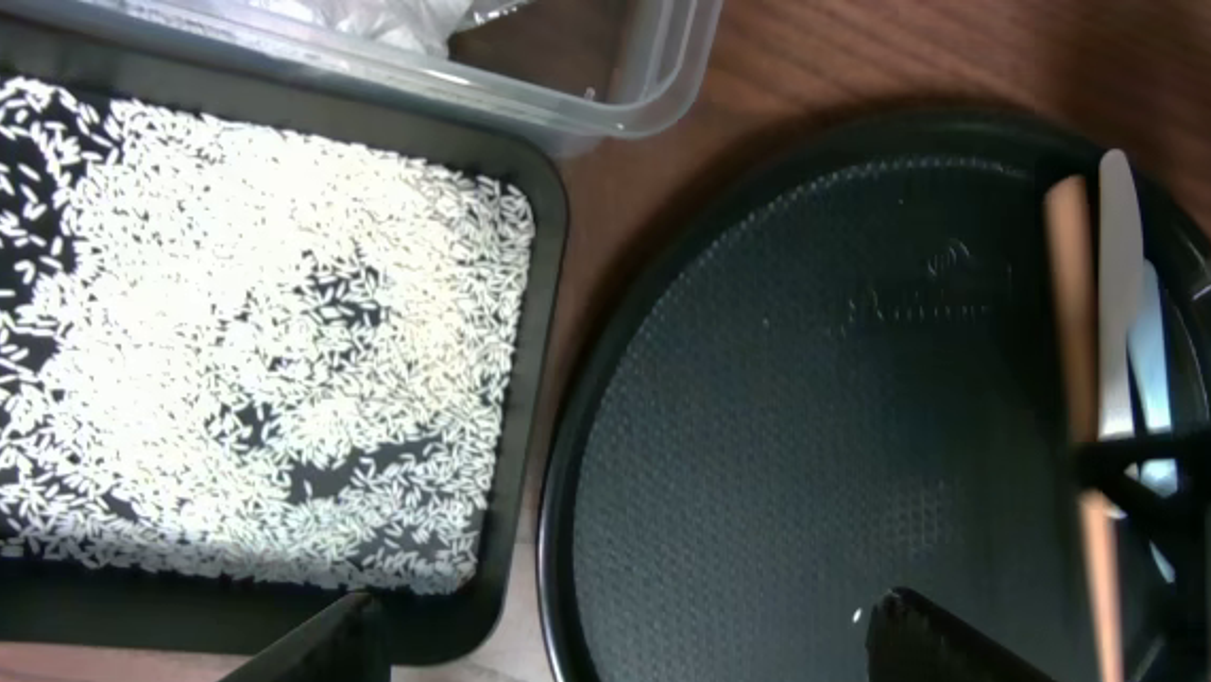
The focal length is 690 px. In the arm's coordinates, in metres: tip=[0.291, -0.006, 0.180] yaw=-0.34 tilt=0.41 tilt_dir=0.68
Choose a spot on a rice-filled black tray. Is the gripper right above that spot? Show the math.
Rice-filled black tray: pixel (24, 595)
Spot straight below the gripper: (528, 417)
Error right in the image ≈ -0.175 m
Error up in the image ≈ -0.058 m
Image right, in the arm's axes = (cos(yaw), sin(yaw)) = (cos(-0.34), sin(-0.34)) = (0.943, -0.333)
Image up, in the arm's axes = (-sin(yaw), cos(yaw)) = (0.333, 0.943)
Move = error right × image right + error up × image up = -0.175 × (0.943, -0.333) + (-0.058) × (0.333, 0.943) = (-0.184, 0.004) m
New position = tip + move = (0.291, -0.006) + (-0.184, 0.004) = (0.107, -0.002) m
Distance to move = √((-0.184)² + 0.004²) = 0.184 m
Lined up (within 0.02 m)? 0.184 ≥ 0.02, so no
